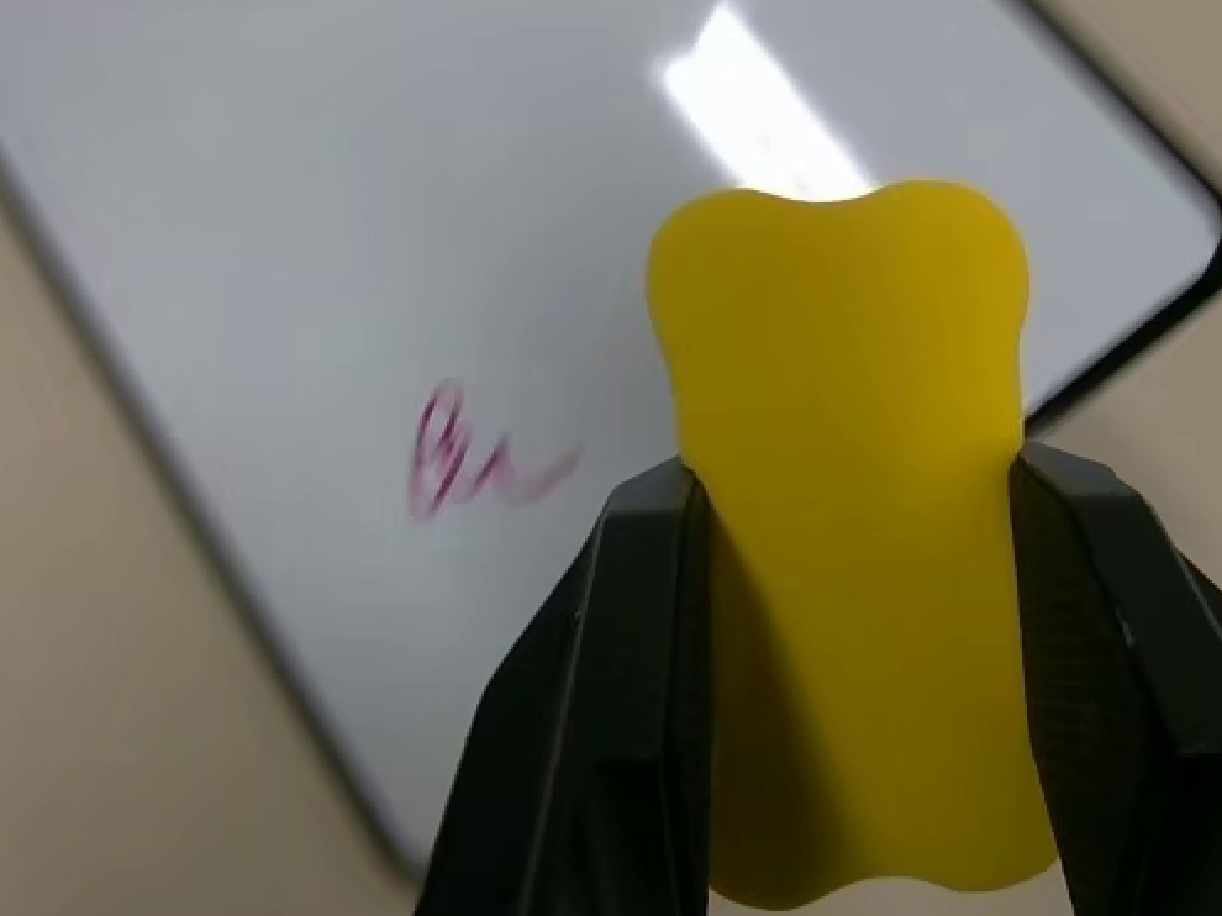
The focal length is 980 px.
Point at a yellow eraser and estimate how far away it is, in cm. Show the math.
Pixel: (838, 337)
Opposite edges: (834, 203), (870, 876)
Span in the image = sqrt((870 - 834)**2 + (876 - 203)**2) = 674 px
Real span ~ 6.3 cm
Distance from the camera = focal length * real span / span in the image = 980 * 6.3 / 674 = 9.2 cm
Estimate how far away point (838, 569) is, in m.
0.09
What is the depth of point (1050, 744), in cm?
8.2
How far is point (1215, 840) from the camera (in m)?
0.06
